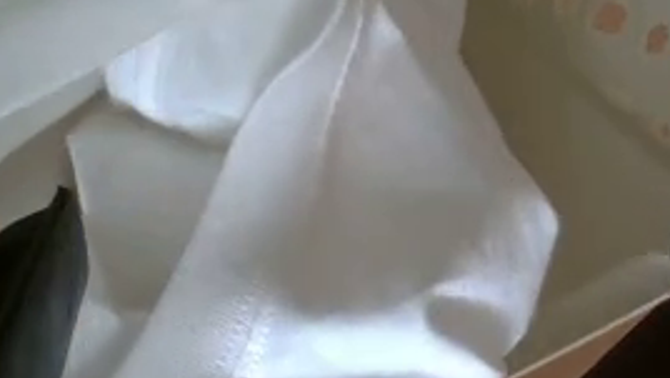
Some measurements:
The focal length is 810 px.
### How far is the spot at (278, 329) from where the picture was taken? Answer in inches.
7.3

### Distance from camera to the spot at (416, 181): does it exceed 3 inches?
yes

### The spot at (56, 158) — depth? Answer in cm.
20.6

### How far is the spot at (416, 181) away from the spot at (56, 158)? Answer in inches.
3.5

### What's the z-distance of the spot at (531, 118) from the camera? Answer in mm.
378

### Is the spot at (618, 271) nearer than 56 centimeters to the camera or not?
yes

